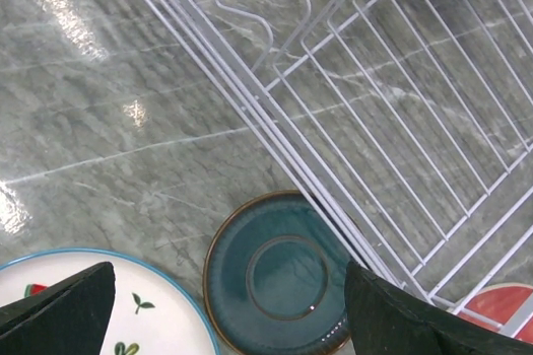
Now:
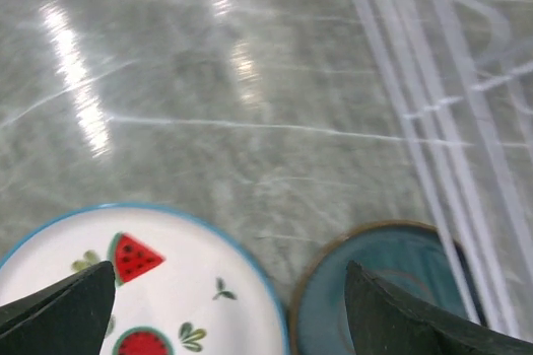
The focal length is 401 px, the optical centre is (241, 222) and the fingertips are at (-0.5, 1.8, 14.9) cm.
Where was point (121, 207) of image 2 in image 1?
[23, 261]
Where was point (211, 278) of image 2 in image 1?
[127, 296]
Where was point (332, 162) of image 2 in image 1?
[198, 164]
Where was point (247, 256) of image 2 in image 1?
[152, 266]
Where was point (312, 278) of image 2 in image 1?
[213, 266]
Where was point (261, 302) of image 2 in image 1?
[179, 303]
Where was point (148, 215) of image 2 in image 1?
[51, 260]
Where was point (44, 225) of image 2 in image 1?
out of view
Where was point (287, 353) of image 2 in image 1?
[216, 338]
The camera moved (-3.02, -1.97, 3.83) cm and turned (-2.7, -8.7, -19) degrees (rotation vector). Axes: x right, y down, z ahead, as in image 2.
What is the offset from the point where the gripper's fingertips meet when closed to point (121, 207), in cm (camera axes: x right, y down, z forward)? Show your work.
Match in image 1: (23, 261)
Lens distortion: small
With the camera's turn undone = (23, 261) rotated by (2.7, 8.7, 19) degrees = (98, 182)
Parallax in y = 182 − 207 = -25 px
Pixels from centre = 182 − 222 = -40 px
Depth = (focal length × move down − pixels from centre × move ahead) ÷ parallax = (401 × (-1.97) − (-40) × 3.83) ÷ (-25) = (-789.97 − (-153.2)) ÷ (-25) = -636.77 ÷ (-25) = 25.5 cm
Right of the camera = (x − centre x) × depth ÷ focal length = (121 − 241) × 25.5 ÷ 401 = -7.6 cm
Down from the camera = (y − centre y) × depth ÷ focal length = (207 − 222) × 25.5 ÷ 401 = -1.0 cm
From the fingertips = (right, down, depth) − fingertips = (-7.6, -1.0, 25.5) − (-0.5, 1.8, 14.9) = (-7.1, -2.8, 10.6) cm
Between the fingers? no
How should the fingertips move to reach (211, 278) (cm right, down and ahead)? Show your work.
Match in image 1: (127, 296)
Lens distortion: small
With the camera's turn undone = (127, 296) rotated by (2.7, 8.7, 19) degrees = (176, 245)
Parallax in x = 176 − 211 = -35 px
Pixels from centre = 176 − 241 = -65 px
Depth = (focal length × move right − pixels from centre × move ahead) ÷ parallax = (401 × (-3.02) − (-65) × 3.83) ÷ (-35) = (-1211.02 − (-248.95)) ÷ (-35) = -962.07 ÷ (-35) = 27.5 cm
Right of the camera = (x − centre x) × depth ÷ focal length = (211 − 241) × 27.5 ÷ 401 = -2.1 cm
Down from the camera = (y − centre y) × depth ÷ focal length = (278 − 222) × 27.5 ÷ 401 = 3.8 cm
From the fingertips = (right, down, depth) − fingertips = (-2.1, 3.8, 27.5) − (-0.5, 1.8, 14.9) = (-1.6, 2.0, 12.6) cm
Between the fingers? no
